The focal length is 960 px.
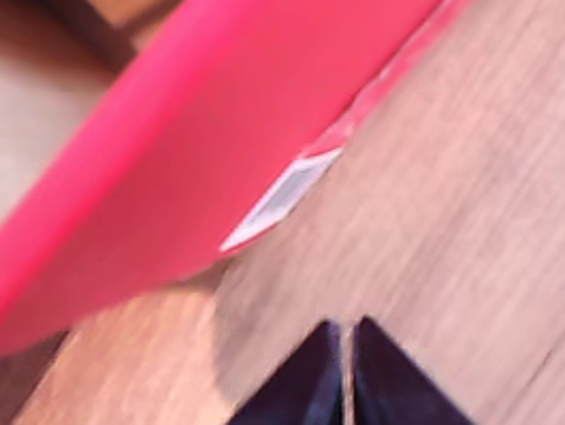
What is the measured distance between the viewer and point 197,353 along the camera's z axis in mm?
212

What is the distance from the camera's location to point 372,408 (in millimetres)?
107

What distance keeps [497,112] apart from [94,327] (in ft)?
0.327

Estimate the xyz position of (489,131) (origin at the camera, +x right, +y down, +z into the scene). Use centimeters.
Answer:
(4.2, -1.6, 19.2)

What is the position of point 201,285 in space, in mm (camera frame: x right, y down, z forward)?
(-17, 16, 210)

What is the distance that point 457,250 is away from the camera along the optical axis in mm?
197

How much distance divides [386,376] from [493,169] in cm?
9.1

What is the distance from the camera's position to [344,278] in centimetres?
20.3

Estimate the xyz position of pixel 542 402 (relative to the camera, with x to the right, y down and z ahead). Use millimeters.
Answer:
(52, 38, 195)

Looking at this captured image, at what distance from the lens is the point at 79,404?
0.722 ft

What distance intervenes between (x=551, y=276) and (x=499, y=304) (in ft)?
0.038

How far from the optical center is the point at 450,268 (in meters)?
0.197

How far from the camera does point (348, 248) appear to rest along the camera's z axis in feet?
0.662

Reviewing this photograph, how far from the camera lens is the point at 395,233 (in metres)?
0.199

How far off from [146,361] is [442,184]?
0.076 meters

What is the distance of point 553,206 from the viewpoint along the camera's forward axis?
0.191 meters

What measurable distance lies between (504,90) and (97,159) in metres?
0.140

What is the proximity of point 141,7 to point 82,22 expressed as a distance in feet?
0.044
